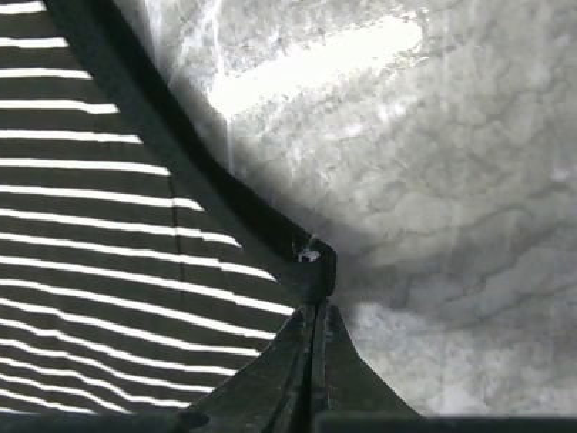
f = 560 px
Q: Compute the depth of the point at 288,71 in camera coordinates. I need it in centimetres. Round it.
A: 14 cm
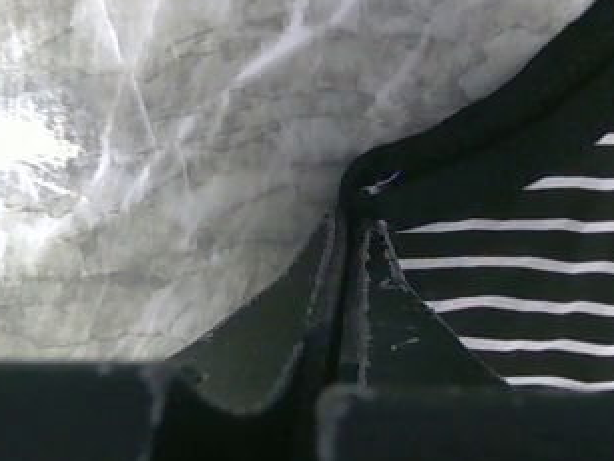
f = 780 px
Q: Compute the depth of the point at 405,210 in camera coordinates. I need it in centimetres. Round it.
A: 15 cm
